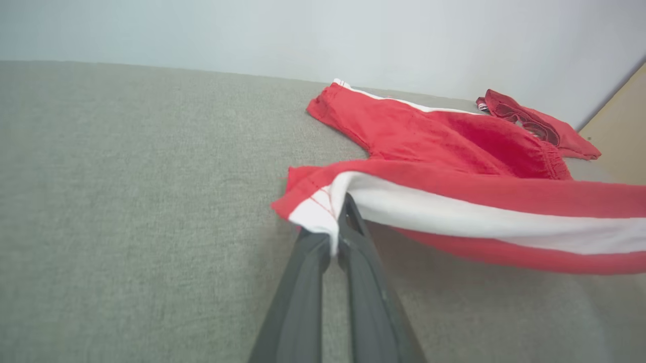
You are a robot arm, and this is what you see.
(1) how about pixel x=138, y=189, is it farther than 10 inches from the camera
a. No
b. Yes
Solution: a
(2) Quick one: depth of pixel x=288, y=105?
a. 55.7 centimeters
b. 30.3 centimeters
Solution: b
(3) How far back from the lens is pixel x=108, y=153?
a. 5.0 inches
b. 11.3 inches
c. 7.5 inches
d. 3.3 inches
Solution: c
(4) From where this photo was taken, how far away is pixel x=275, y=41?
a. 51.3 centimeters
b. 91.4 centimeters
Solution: a
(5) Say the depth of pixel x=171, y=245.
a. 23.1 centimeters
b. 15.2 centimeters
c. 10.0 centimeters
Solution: b
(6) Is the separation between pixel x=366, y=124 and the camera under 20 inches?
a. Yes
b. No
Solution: a
